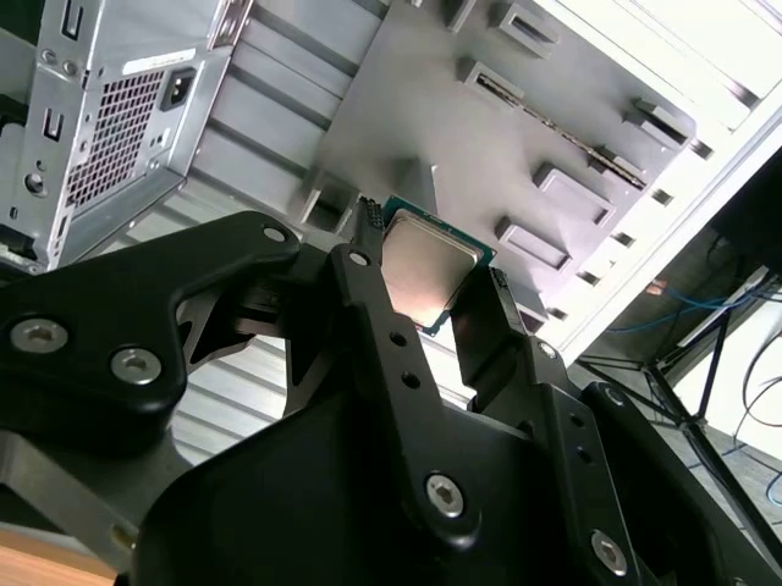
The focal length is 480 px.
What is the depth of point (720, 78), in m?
0.31
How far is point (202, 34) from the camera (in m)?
0.24
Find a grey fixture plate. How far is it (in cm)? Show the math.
Pixel: (408, 109)
Edges: (369, 51), (630, 206)
Size in the image = sqrt((630 - 369)^2 + (206 - 51)^2) = 304 px
True size ≈ 21.6 cm
Distance from the camera = focal length * true size / size in the image = 480 * 21.6 / 304 = 34.1 cm
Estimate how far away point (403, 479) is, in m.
0.06
